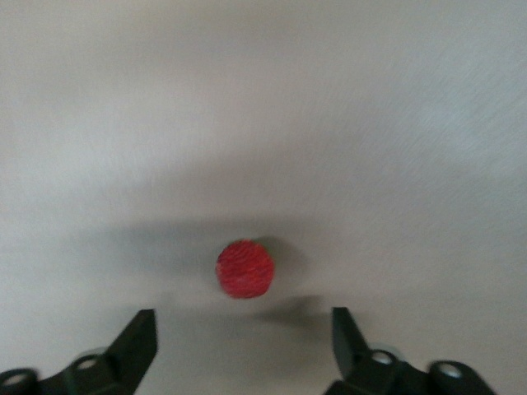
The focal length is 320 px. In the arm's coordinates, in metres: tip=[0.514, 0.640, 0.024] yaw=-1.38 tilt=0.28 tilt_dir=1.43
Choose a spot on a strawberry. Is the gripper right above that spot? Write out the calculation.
Strawberry: pixel (244, 269)
Where the gripper would land: (258, 298)
Offset right in the picture ≈ 0.001 m
Offset up in the picture ≈ 0.024 m
Picture right, in the arm's axes = (cos(yaw), sin(yaw)) = (cos(-1.38), sin(-1.38)) = (0.190, -0.982)
Picture up, in the arm's axes = (-sin(yaw), cos(yaw)) = (0.982, 0.190)
Move = offset right × picture right + offset up × picture up = 0.001 × (0.190, -0.982) + 0.024 × (0.982, 0.190) = (0.024, 0.004) m
Goal = tip + move = (0.514, 0.640) + (0.024, 0.004) = (0.538, 0.644) m
Length of the move = √(0.024² + 0.004²) = 0.024 m
Lined up (within 0.02 m)? 0.024 ≥ 0.02, so no
